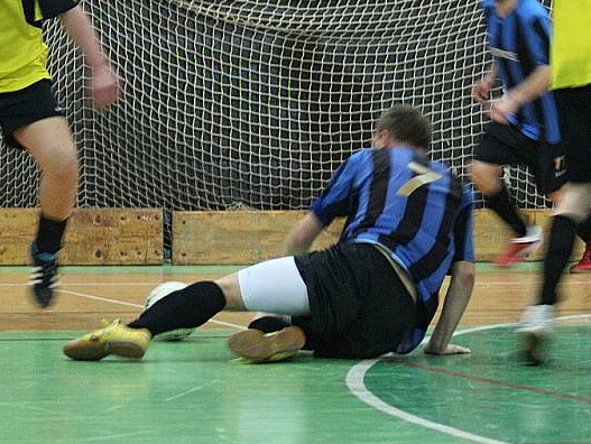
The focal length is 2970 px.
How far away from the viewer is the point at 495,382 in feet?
25.6

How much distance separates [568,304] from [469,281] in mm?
4458

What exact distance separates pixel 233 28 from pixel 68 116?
1788mm

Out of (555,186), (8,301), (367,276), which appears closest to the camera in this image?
(367,276)

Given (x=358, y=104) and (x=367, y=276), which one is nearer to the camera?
(x=367, y=276)

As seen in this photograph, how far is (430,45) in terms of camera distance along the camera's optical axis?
72.5ft

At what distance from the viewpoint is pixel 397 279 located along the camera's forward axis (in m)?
8.67

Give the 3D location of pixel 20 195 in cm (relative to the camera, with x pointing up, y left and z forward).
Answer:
(19, 195, 2110)

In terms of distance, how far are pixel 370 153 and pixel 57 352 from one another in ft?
3.87

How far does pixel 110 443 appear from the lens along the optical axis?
5.88 metres

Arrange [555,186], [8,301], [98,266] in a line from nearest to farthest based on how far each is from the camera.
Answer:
[8,301] → [555,186] → [98,266]

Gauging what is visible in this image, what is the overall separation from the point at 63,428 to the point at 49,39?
14670 millimetres

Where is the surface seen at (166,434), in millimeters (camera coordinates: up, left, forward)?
(-436, 265, 6106)

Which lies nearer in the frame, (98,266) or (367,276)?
(367,276)

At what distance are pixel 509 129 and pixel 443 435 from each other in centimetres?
1006

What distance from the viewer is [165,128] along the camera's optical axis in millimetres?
21425

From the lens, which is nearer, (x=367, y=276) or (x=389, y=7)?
(x=367, y=276)

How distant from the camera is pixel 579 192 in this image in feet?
28.5

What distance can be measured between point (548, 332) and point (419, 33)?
13.8 metres

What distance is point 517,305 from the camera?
1320 centimetres

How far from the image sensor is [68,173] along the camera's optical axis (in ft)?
38.8

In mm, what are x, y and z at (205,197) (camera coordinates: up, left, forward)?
(175, 652, 21621)

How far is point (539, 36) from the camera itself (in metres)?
14.8
